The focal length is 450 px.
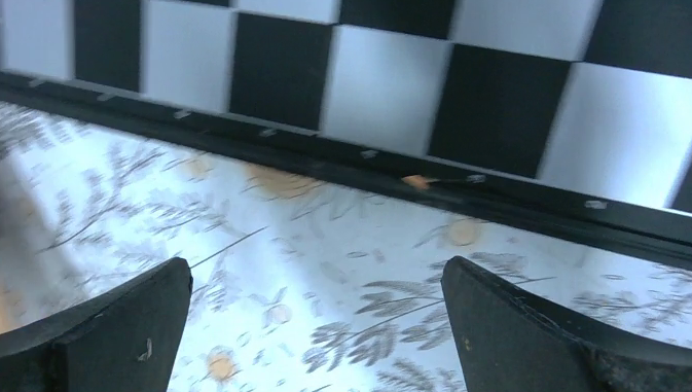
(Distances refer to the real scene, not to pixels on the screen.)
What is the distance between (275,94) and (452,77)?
0.194 ft

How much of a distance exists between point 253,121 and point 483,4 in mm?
83

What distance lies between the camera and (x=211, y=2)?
15.2 cm

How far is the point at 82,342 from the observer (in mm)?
79

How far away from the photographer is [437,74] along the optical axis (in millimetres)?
140

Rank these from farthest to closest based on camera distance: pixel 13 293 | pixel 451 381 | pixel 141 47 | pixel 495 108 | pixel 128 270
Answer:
pixel 13 293, pixel 128 270, pixel 451 381, pixel 141 47, pixel 495 108

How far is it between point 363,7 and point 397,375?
147 millimetres

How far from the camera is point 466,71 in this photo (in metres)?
0.138

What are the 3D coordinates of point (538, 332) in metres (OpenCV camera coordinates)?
(0.037, 0.027, 0.087)

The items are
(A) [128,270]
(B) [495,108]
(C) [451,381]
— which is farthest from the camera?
(A) [128,270]

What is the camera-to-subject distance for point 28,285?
0.238m

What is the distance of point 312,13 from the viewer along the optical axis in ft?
0.474

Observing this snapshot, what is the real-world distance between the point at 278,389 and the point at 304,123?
0.436 ft

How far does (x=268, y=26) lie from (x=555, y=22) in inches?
3.43

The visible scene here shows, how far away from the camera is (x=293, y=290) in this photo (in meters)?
0.195

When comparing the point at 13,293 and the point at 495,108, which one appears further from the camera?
the point at 13,293

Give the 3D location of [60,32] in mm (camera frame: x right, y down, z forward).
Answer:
(-113, -65, 170)

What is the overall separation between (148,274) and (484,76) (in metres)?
0.114

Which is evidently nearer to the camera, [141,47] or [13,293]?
[141,47]

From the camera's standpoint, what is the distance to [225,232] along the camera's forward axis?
0.645ft

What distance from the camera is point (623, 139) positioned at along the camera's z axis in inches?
5.24

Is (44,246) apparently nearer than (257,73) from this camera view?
No

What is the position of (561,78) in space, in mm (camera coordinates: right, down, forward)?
(62, -34, 132)
